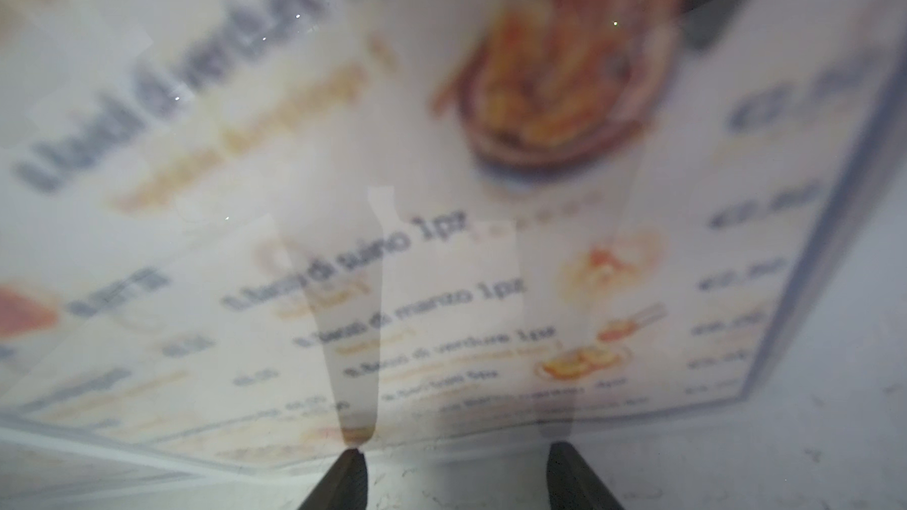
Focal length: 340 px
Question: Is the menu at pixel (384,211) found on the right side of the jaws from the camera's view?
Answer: no

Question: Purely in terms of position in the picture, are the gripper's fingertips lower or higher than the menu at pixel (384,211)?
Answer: lower

